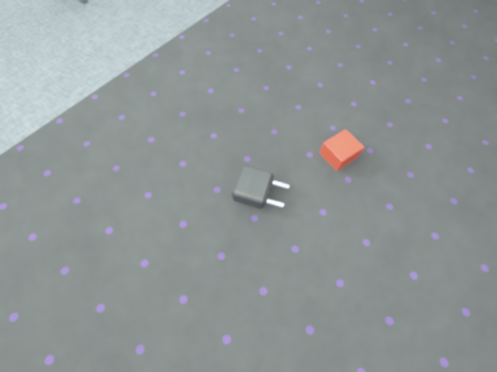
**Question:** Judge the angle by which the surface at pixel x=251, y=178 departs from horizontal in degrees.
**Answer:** 0

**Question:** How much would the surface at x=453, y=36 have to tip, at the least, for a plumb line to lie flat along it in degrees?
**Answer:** 90

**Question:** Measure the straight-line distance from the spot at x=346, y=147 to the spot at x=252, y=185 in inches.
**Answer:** 3.7

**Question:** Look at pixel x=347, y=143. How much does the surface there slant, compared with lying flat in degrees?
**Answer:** 0

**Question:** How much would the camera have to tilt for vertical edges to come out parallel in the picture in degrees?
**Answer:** 62

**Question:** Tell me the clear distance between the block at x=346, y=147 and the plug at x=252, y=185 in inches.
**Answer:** 2.0

